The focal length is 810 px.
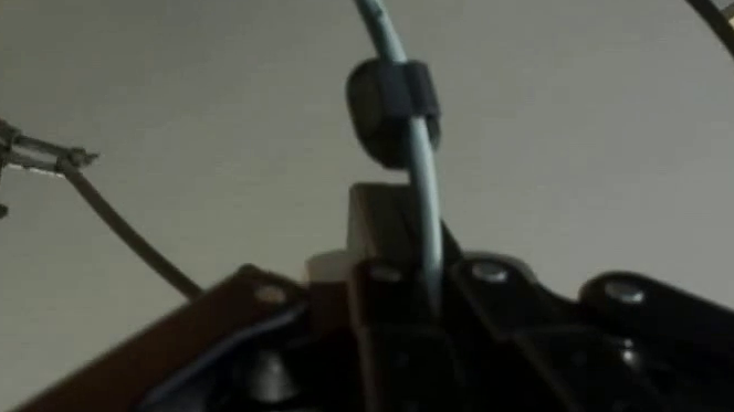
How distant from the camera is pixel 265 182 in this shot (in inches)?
34.49

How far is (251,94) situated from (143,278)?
0.775 feet

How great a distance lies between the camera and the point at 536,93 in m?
0.902

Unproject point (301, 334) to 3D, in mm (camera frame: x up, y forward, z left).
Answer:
(-19, 119, 10)

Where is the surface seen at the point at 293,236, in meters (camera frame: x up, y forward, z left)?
(-0.033, 0.872, 0.080)

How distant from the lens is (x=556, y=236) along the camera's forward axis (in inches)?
34.16

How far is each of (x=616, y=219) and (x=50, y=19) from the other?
2.069ft

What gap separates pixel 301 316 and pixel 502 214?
775 mm

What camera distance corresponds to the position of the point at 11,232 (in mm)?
875

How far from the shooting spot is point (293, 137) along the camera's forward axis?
0.885 metres

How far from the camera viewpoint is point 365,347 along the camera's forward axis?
0.102 meters

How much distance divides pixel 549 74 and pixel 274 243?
0.348 meters

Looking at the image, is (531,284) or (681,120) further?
(681,120)

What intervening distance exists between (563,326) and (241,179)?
78.2 centimetres

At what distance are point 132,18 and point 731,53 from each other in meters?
0.623

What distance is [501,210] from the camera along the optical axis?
0.880 metres

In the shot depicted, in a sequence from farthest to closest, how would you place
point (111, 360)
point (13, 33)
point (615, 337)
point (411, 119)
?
point (13, 33) → point (411, 119) → point (615, 337) → point (111, 360)

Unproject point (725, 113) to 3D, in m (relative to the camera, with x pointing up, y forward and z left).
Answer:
(0.095, 0.874, -0.357)

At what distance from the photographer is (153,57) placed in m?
0.871

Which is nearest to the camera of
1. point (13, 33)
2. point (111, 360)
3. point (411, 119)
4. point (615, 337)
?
point (111, 360)

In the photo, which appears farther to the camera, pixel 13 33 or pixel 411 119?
pixel 13 33

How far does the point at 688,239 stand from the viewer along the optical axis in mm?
851

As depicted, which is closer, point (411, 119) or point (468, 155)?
point (411, 119)
